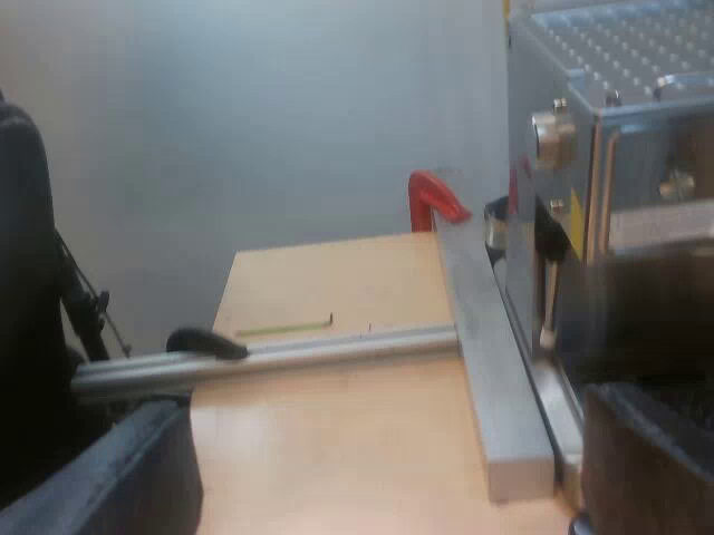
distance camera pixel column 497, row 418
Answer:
Approx. 0.56 m.
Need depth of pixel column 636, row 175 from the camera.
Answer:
Approx. 0.38 m.
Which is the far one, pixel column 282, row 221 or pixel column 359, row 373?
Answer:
Pixel column 282, row 221.
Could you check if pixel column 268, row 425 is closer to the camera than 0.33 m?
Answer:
No.
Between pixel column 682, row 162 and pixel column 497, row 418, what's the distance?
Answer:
Approx. 0.26 m.
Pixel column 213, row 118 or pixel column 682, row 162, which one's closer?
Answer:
Pixel column 682, row 162.
